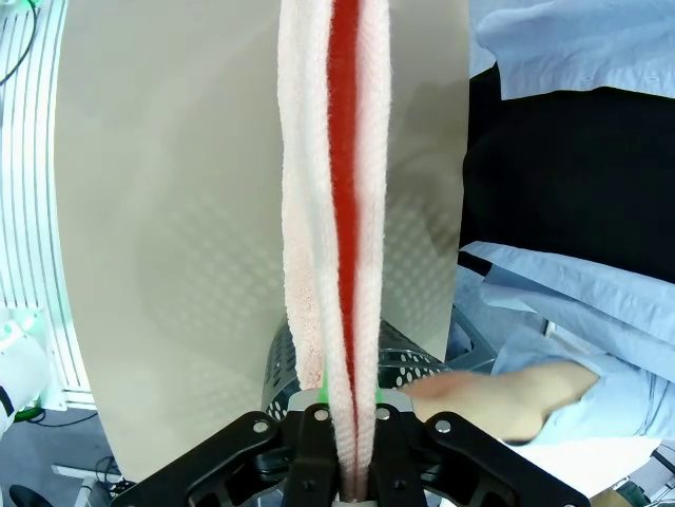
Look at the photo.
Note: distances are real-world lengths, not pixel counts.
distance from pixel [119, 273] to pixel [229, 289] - 16.0 cm
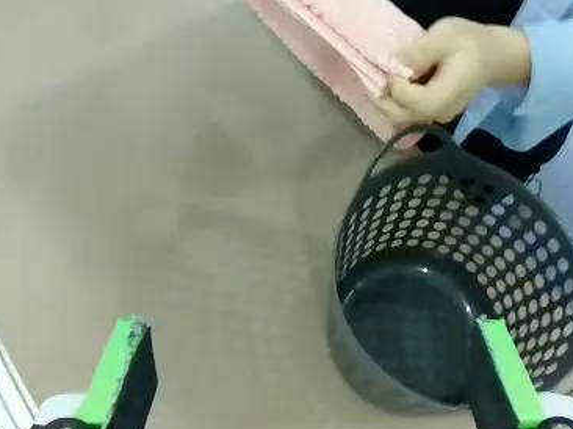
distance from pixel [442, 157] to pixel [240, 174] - 29.4 cm
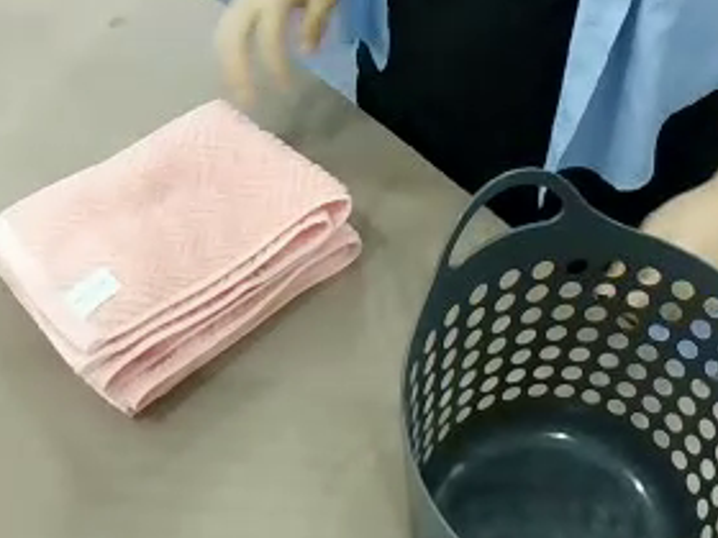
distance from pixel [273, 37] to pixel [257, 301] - 22.3 cm
